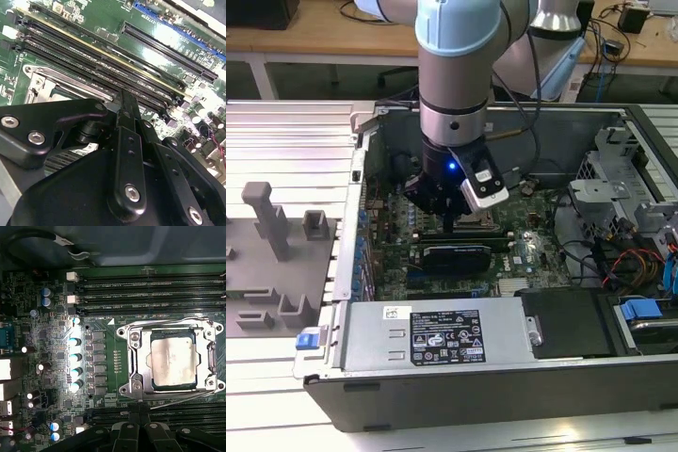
Q: What's the camera depth reading for the motherboard at column 119, row 353?
(1) 9.2 centimetres (2) 18.1 centimetres (3) 69.3 centimetres (4) 35.4 centimetres
A: 2
Q: Could you tell me how far apart the motherboard at column 119, row 353 and the surface at column 132, row 251 really are?
(1) 4.4 centimetres (2) 9.3 centimetres
A: 2
Q: Estimate how far from the lens the surface at column 215, row 247 is.
(1) 15.0 centimetres (2) 31.7 centimetres
A: 1
Q: Estimate how far the surface at column 112, row 387 lies from the surface at column 115, row 404 in the physical scene. (in centimeters)
A: 1.6 centimetres
Q: how far away is the surface at column 71, row 392 from the camera in this shot
(1) 18.3 centimetres (2) 10.1 centimetres
A: 1
Q: Let me know the depth of the surface at column 194, row 302.
(1) 8.3 centimetres (2) 17.5 centimetres (3) 3.9 centimetres
A: 2
Q: Looking at this photo, what's the depth of the surface at column 132, row 251?
(1) 1.6 centimetres (2) 7.5 centimetres (3) 3.5 centimetres (4) 16.1 centimetres
A: 4
Q: From this vantage point, how far off is the surface at column 207, row 274?
(1) 9.3 centimetres (2) 17.3 centimetres
A: 2
